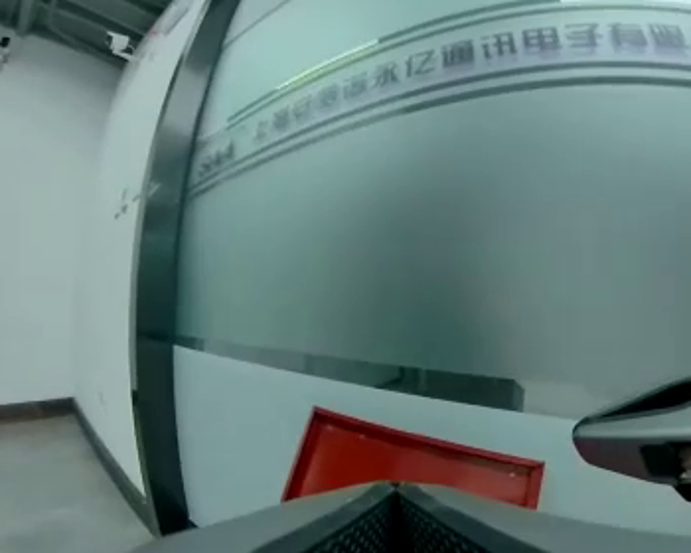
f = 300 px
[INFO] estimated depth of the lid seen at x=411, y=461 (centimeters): 35.2
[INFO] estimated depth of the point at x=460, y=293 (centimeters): 37.2
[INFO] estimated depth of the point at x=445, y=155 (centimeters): 41.3
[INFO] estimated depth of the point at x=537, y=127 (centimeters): 34.2
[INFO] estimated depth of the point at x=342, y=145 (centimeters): 53.1
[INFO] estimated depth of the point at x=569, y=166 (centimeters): 31.3
